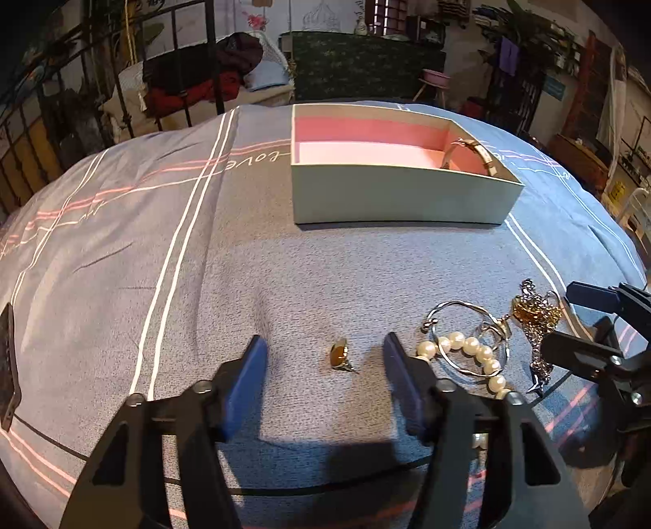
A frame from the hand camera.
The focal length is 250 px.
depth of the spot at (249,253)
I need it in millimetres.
around 164 mm

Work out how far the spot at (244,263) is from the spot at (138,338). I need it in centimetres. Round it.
around 9 cm

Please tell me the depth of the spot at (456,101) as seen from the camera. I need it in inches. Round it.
around 85 in

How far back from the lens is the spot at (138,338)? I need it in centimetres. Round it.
around 12 cm

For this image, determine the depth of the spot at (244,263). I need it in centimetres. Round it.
around 16 cm

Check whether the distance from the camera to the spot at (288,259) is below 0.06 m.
no

